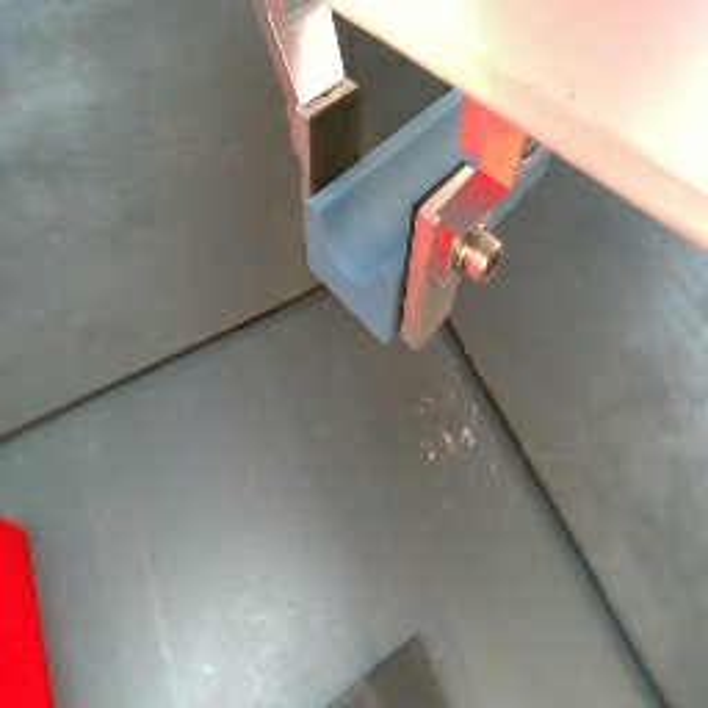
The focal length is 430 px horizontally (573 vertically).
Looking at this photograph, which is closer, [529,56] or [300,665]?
[529,56]

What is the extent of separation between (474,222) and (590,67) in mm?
43

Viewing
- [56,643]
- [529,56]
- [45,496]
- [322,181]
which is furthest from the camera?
[45,496]

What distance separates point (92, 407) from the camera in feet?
1.026

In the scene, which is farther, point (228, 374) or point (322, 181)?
point (228, 374)

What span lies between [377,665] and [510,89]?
250mm

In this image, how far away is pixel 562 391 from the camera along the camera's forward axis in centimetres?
28.8

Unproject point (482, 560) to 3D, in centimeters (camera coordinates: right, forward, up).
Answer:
(8.9, 28.0, -9.9)

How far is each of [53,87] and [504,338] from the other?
32.3 centimetres

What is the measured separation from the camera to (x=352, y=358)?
0.337 metres

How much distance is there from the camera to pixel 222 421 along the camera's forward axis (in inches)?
12.28

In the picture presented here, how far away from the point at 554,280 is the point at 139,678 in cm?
32.1

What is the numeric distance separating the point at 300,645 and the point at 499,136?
9.40 inches

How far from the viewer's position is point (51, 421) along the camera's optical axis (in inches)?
12.10

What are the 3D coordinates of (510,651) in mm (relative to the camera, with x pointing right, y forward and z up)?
(99, 259, -133)

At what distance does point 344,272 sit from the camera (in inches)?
5.56

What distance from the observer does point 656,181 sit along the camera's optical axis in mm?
62

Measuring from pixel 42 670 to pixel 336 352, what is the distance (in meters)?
0.233

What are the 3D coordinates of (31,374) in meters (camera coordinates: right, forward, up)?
(-0.215, 0.294, -0.009)

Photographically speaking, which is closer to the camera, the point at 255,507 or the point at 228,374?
the point at 255,507

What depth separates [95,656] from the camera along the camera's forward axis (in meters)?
0.251

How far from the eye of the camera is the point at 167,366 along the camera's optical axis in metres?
0.328

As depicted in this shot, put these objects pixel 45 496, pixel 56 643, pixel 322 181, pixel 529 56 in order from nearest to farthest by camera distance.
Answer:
pixel 529 56 < pixel 322 181 < pixel 56 643 < pixel 45 496
